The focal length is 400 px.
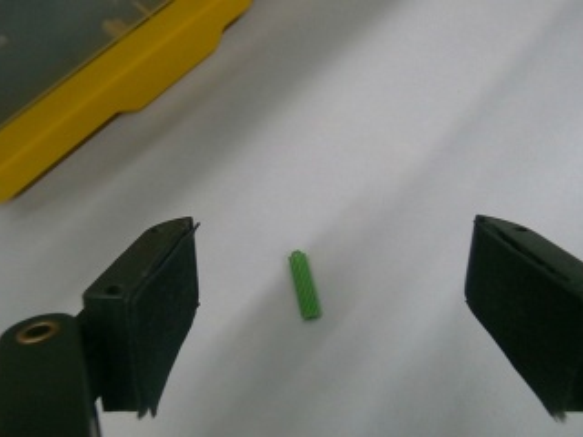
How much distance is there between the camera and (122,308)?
6.3 cm

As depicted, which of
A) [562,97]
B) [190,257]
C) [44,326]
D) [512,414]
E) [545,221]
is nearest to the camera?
[44,326]

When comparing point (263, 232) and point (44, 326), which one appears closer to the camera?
point (44, 326)

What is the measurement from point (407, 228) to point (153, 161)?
11.1 centimetres

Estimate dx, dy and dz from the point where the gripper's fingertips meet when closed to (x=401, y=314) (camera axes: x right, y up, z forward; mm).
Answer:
(30, -27, 29)

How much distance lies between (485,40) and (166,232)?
17.8cm

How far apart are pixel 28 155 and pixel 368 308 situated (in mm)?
143

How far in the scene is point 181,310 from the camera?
0.086m

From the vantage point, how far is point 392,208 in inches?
6.21

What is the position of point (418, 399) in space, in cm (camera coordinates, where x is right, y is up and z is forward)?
(4.2, -6.1, 13.2)

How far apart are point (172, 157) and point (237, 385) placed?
0.098 metres

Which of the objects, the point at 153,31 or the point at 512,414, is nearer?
the point at 512,414

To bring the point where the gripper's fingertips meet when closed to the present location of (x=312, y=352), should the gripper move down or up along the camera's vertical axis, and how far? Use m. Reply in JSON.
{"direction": "down", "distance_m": 0.040}

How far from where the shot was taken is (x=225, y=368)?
0.139 m

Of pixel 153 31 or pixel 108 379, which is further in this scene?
pixel 153 31

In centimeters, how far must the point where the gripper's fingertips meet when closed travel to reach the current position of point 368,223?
4.8

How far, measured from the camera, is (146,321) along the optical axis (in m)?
0.069

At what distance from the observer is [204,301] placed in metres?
0.148

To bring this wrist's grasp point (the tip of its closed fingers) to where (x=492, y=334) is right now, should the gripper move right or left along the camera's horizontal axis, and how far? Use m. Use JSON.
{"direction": "right", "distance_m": 0.037}

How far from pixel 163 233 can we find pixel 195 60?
0.127 metres

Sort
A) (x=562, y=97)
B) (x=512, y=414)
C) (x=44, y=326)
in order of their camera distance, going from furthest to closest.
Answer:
(x=562, y=97), (x=512, y=414), (x=44, y=326)

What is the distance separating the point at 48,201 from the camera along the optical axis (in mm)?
168

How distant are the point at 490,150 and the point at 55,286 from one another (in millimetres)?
185

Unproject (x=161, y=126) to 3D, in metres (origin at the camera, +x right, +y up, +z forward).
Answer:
(-0.059, 0.042, 0.179)

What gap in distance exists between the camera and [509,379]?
13.2cm

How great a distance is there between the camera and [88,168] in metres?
0.173

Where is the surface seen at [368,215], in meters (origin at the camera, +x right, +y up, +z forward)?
(0.031, 0.001, 0.157)
